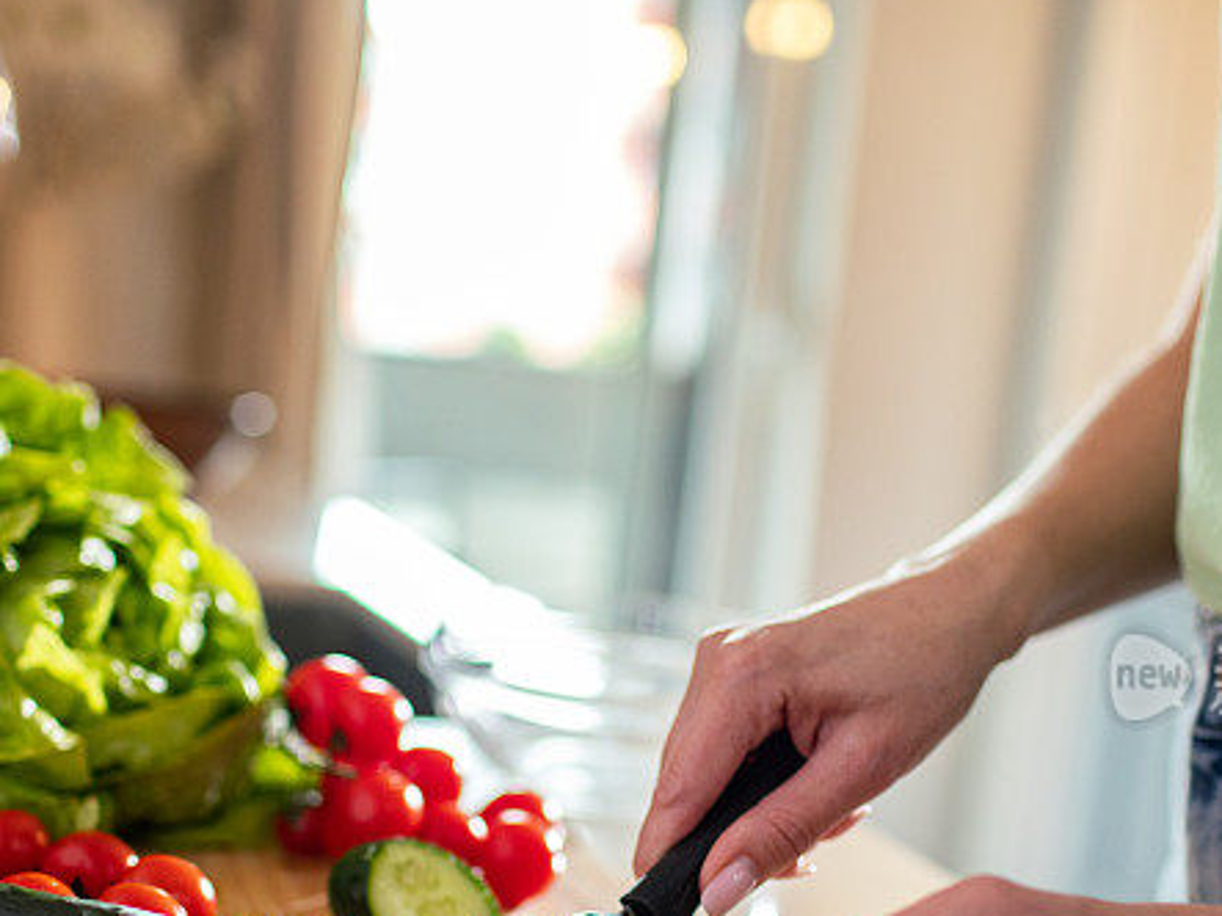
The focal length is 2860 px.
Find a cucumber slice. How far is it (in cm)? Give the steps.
Pixel: (409, 900)
Endpoints: (326, 881), (497, 914)
Span in pixels = √((497 − 326)² + (914 − 881)²) = 174 px
Real span ≈ 5.5 cm
Distance from the camera = focal length × real span / span in pixels = 2860 × 5.5 / 174 = 90.4 cm
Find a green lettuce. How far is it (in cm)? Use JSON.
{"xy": [6, 622], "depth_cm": 94.6}
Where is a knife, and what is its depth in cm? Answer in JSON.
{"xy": [652, 900], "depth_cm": 80.8}
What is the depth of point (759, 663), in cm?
84.6
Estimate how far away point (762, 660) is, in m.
0.85
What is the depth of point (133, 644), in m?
1.00
